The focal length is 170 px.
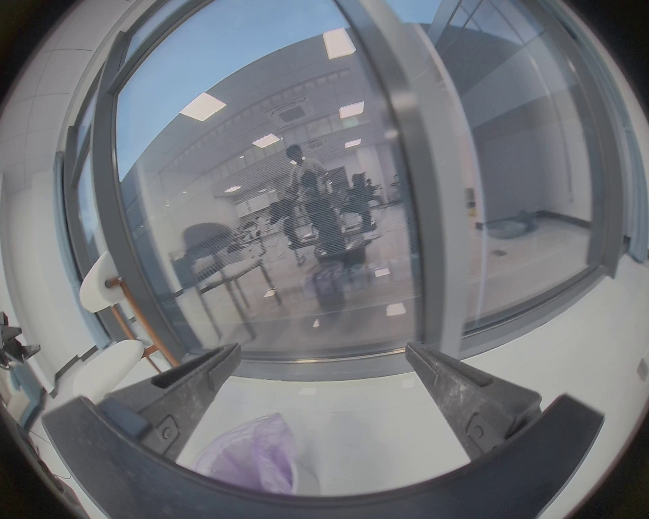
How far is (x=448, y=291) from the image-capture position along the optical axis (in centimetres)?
38.0

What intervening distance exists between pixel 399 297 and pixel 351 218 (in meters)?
0.336

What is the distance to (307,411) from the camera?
1.729ft

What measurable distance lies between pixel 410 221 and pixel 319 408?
717 mm

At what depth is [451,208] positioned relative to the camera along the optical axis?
0.306 metres

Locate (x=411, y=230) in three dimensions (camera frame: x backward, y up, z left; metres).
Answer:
(-0.495, 0.092, -0.269)

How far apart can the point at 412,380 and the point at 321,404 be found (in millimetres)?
346

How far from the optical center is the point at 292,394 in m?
0.606

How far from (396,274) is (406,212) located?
0.209 metres

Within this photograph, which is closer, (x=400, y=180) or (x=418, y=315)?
(x=400, y=180)

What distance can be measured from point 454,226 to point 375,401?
0.600 metres

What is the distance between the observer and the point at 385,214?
19.32 inches

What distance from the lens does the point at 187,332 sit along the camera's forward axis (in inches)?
36.58

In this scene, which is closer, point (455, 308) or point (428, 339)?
point (455, 308)

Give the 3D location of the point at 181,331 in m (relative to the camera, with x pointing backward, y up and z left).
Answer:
(-0.927, -0.474, 0.958)

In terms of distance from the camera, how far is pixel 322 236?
21.90 inches

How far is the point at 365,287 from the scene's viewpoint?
608 millimetres

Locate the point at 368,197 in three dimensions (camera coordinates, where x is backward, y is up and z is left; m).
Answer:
(-0.482, 0.184, -0.132)

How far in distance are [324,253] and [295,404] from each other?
597 millimetres

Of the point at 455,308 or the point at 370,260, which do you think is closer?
the point at 455,308

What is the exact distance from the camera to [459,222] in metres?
0.309
